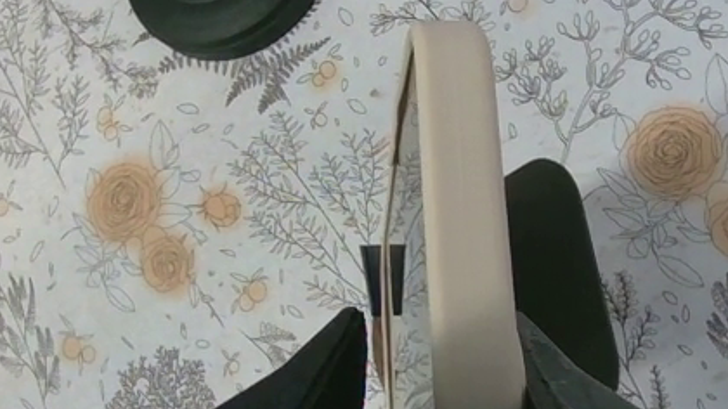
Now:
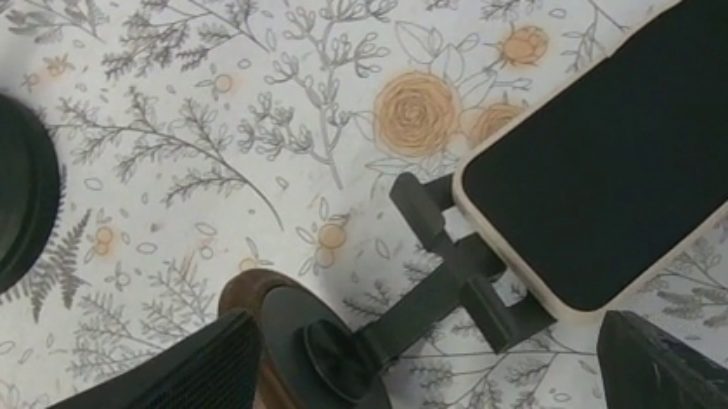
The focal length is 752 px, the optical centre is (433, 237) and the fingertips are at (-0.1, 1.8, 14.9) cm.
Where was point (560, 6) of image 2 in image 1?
out of view
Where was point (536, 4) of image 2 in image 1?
out of view
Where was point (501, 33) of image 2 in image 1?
out of view
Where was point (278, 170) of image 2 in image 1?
[515, 117]
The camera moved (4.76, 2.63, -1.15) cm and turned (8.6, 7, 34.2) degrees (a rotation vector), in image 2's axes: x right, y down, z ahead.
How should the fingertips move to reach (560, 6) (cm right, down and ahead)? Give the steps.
Same point in image 1: out of view, so can't triangulate
Estimated depth: about 32.5 cm
Right of the camera = (x - centre x) * depth / focal length = (560 - 433) * 32.5 / 752 = 5.5 cm
Down from the camera = (y - centre y) * depth / focal length = (6 - 237) * 32.5 / 752 = -10.0 cm
Offset = (right, down, depth) - fingertips = (5.5, -10.0, 32.5) - (-0.1, 1.8, 14.9) = (5.6, -11.8, 17.6) cm
Between the fingers? no
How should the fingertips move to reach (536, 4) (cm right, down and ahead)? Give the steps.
Same point in image 1: out of view, so can't triangulate
Estimated depth: about 32.7 cm
Right of the camera = (x - centre x) * depth / focal length = (536 - 433) * 32.7 / 752 = 4.5 cm
Down from the camera = (y - centre y) * depth / focal length = (4 - 237) * 32.7 / 752 = -10.1 cm
Offset = (right, down, depth) - fingertips = (4.5, -10.1, 32.7) - (-0.1, 1.8, 14.9) = (4.6, -11.9, 17.8) cm
Between the fingers? no
